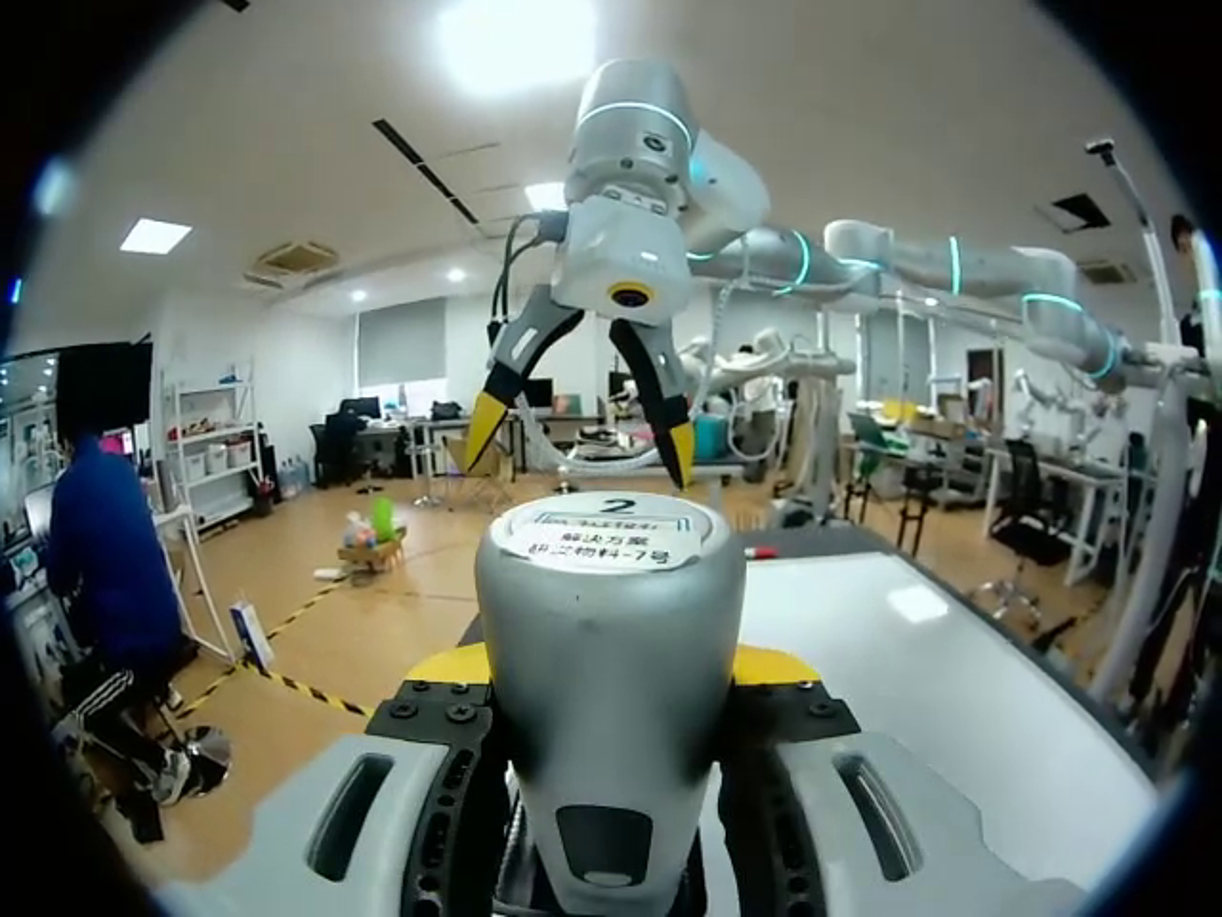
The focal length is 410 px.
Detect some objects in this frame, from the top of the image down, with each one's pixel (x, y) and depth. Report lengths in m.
- computer monitor: [539, 392], 4.785 m
- computer monitor: [369, 405], 4.740 m
- black office chair: [340, 463], 4.364 m

